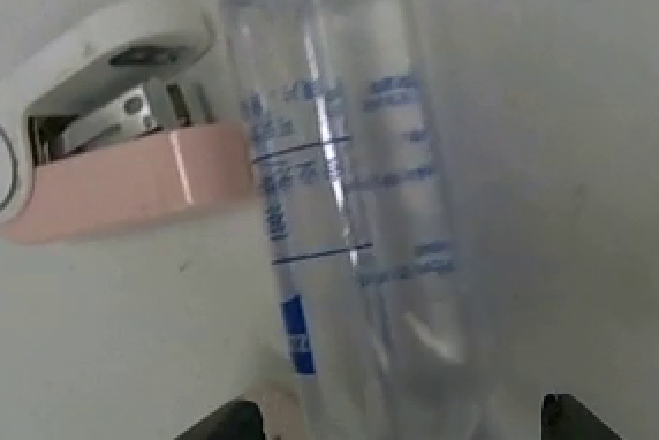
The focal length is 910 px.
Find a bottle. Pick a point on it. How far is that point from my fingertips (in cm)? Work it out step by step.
Where the fingertips would meet: pixel (401, 417), depth ≈ 14.9 cm
Bottle: pixel (319, 26), depth ≈ 15.3 cm
Forward = object depth - fingertip depth = 15.3 - 14.9 = 0.4 cm
Right of the fingertips ≈ -1.4 cm
Down from the fingertips ≈ -6.5 cm
Distance = √(forward² + right² + down²) = √(0.4² + (-1.4)² + (-6.5)²) = 6.7 cm
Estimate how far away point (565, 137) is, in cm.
15.7
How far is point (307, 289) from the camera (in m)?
0.156
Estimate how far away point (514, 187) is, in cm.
16.3
